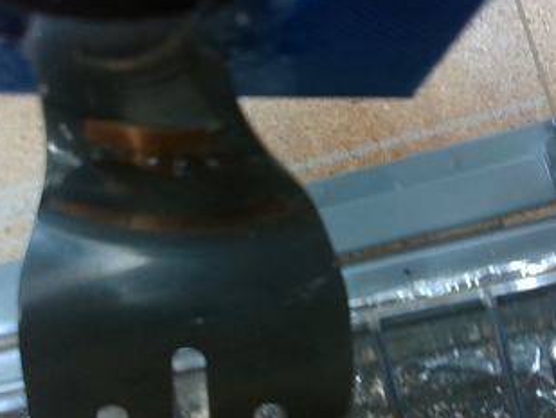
* **the point at [551, 240] observed depth (inches):** 5.2
* **the point at [528, 186] distance from viewpoint (inches):** 5.7
* **the point at [403, 188] distance to camera (inches):** 5.9
* **real distance the point at [443, 206] to the point at [403, 188] (inches):** 0.5
* **estimated 3D distance, the point at [528, 186] to the point at [551, 240] (inches):** 0.7
* **depth gap the point at [364, 372] vs the point at [528, 271] (inches):** 0.9
